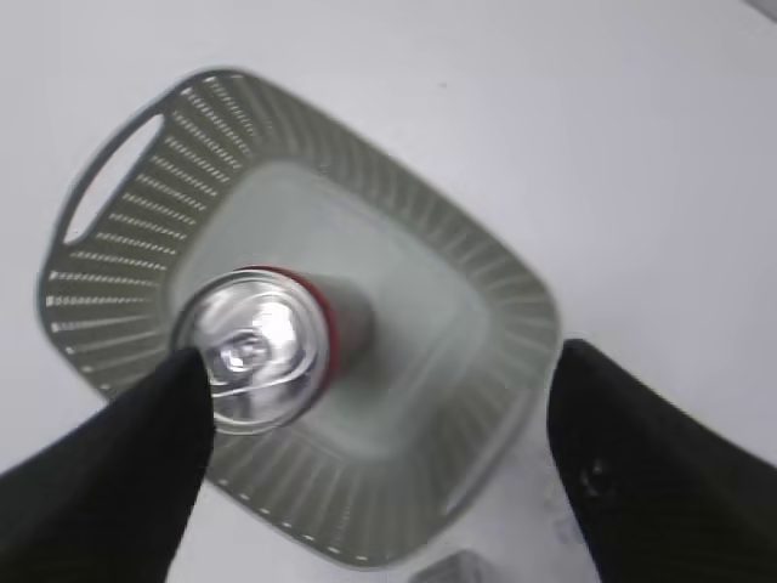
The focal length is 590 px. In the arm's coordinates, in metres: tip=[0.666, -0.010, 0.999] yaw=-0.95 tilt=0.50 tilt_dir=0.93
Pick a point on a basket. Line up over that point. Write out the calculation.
Basket: pixel (247, 179)
Going straight down, the gripper lands at: (442, 330)
Gap right in the image ≈ -0.115 m
Gap up in the image ≈ 0.090 m
Image right, in the arm's axes = (cos(yaw), sin(yaw)) = (cos(-0.95), sin(-0.95)) = (0.582, -0.813)
Image up, in the arm's axes = (-sin(yaw), cos(yaw)) = (0.813, 0.582)
Move = gap right × image right + gap up × image up = -0.115 × (0.582, -0.813) + 0.090 × (0.813, 0.582) = (0.006, 0.146) m
Goal = tip + move = (0.666, -0.010) + (0.006, 0.146) = (0.672, 0.136) m
Distance to move = √(0.006² + 0.146²) = 0.146 m
Already lined up (within 0.02 m)? 0.146 ≥ 0.02, so no
